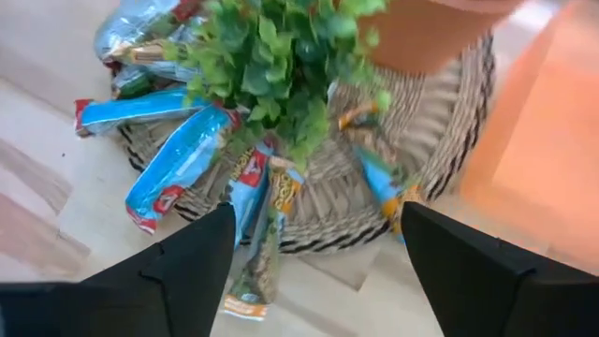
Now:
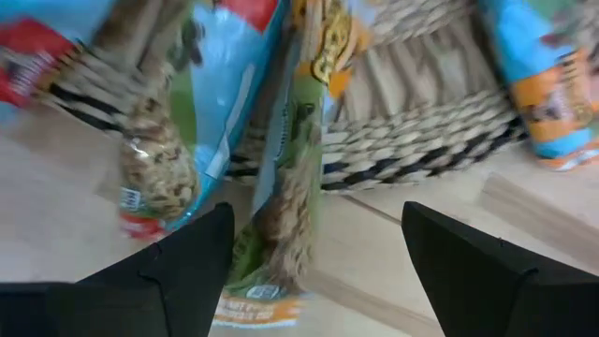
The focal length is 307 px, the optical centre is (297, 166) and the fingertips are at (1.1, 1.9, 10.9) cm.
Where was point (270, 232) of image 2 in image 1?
[253, 268]
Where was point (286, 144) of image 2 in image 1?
[263, 233]
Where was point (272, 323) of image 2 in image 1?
[252, 317]
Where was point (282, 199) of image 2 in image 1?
[260, 255]
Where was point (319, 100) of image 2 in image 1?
[276, 217]
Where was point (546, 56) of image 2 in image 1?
[392, 191]
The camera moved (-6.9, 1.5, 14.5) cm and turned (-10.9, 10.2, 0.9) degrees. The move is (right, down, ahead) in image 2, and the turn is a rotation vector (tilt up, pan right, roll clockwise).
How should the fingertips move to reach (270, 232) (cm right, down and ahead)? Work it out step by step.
Same point in image 1: (253, 268)
Lens distortion: small
Without the rotation = (253, 268) rotated by (10.9, -10.2, -0.9) degrees = (199, 210)
Disparity in x = 199 - 270 = -71 px
Pixels from centre = 199 - 297 = -98 px
Depth = (focal length · move right - pixels from centre · move ahead) / disparity = (307 · (-6.9) - (-98) · 14.5) / (-71) = (-2118.3 - (-1421)) / (-71) = -697.3 / (-71) = 9.8 cm
Right of the camera = (x - centre x) · depth / focal length = (270 - 297) · 9.8 / 307 = -0.9 cm
Down from the camera = (y - centre y) · depth / focal length = (232 - 166) · 9.8 / 307 = 2.1 cm
From the fingertips = (right, down, depth) - fingertips = (-0.9, 2.1, 9.8) - (1.1, 1.9, 10.9) = (-2.0, 0.2, -1.1) cm
Between the fingers? yes
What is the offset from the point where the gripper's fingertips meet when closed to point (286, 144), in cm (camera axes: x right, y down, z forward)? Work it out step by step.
Same point in image 1: (263, 233)
Lens distortion: small
Without the rotation = (263, 233) rotated by (10.9, -10.2, -0.9) degrees = (208, 176)
Disparity in x = 208 - 286 = -78 px
Pixels from centre = 208 - 297 = -89 px
Depth = (focal length · move right - pixels from centre · move ahead) / disparity = (307 · (-6.9) - (-89) · 14.5) / (-78) = (-2118.3 - (-1290.5)) / (-78) = -827.8 / (-78) = 10.6 cm
Right of the camera = (x - centre x) · depth / focal length = (286 - 297) · 10.6 / 307 = -0.4 cm
Down from the camera = (y - centre y) · depth / focal length = (144 - 166) · 10.6 / 307 = -0.8 cm
From the fingertips = (right, down, depth) - fingertips = (-0.4, -0.8, 10.6) - (1.1, 1.9, 10.9) = (-1.5, -2.7, -0.3) cm
Between the fingers? no
